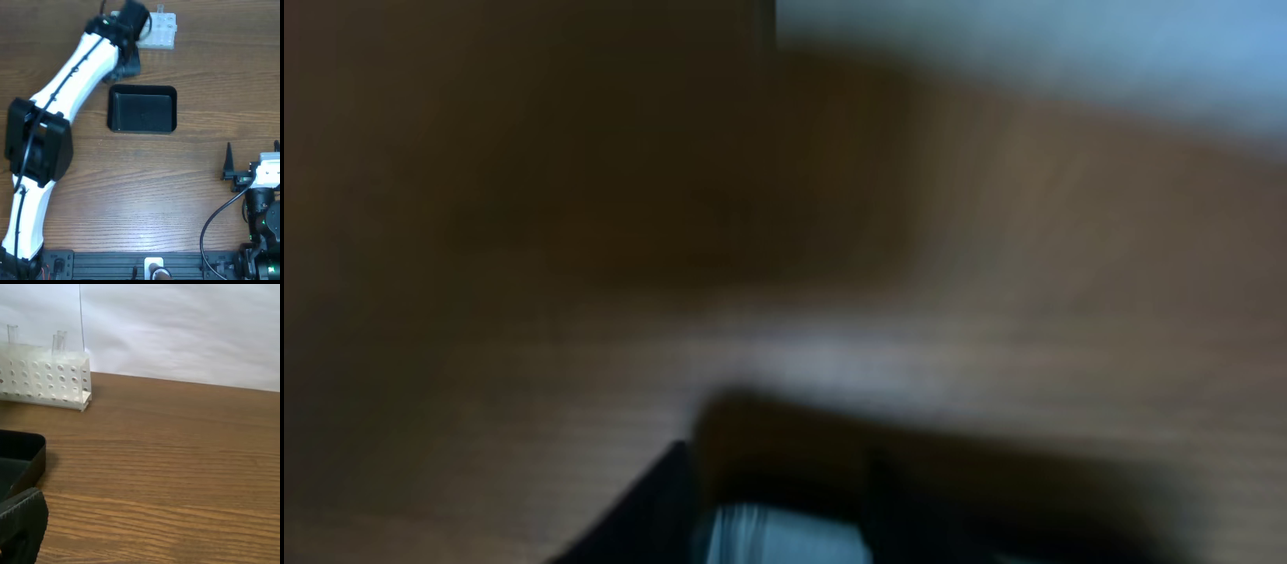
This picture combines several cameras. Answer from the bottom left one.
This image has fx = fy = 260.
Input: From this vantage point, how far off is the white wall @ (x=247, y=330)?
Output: 55.1cm
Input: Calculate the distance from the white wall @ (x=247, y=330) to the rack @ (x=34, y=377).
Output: 45.2cm
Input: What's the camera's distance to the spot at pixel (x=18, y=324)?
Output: 60.3cm
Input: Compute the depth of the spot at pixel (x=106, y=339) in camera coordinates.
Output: 60.0cm
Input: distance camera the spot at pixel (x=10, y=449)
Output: 36.2cm
